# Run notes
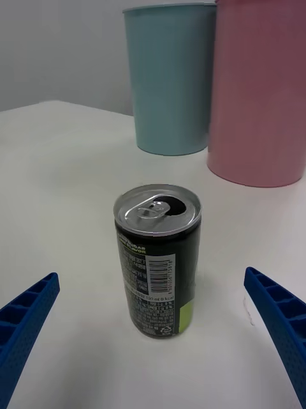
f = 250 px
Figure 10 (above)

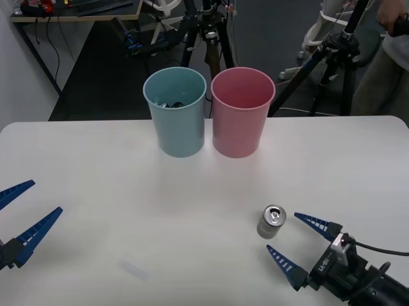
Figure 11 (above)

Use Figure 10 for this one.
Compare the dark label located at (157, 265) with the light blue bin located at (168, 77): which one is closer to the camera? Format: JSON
{"value": "dark label"}
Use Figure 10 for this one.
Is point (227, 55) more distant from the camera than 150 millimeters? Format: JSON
{"value": true}
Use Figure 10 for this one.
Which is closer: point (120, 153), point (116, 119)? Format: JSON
{"value": "point (120, 153)"}
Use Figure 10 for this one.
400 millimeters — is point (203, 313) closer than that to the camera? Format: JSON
{"value": true}
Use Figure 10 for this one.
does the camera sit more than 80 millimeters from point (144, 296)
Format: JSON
{"value": true}
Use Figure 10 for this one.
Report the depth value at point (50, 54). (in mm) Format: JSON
{"value_mm": 1195}
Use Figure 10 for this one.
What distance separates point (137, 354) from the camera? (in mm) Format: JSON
{"value_mm": 177}
